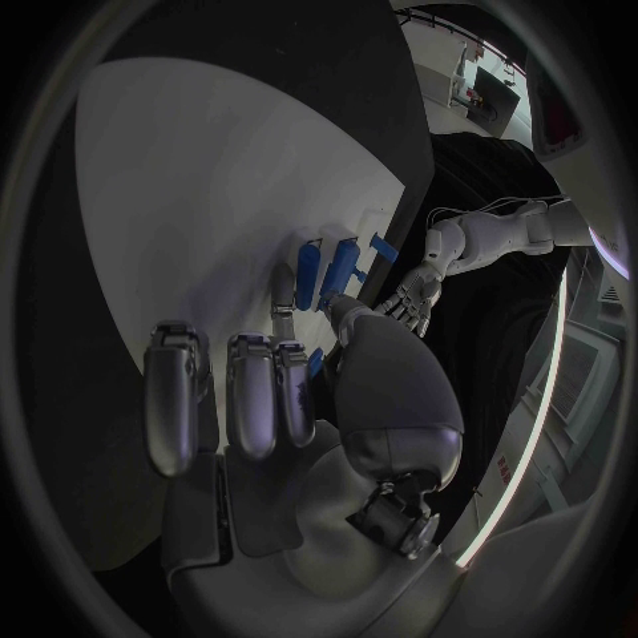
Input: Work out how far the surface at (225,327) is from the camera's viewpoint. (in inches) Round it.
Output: 5in
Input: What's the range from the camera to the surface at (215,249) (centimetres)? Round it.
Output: 8cm
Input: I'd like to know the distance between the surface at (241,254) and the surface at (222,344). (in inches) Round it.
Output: 2in
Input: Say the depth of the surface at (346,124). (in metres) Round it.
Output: 0.10m
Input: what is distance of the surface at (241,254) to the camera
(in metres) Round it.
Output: 0.10m
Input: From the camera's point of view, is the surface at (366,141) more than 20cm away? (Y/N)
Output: N
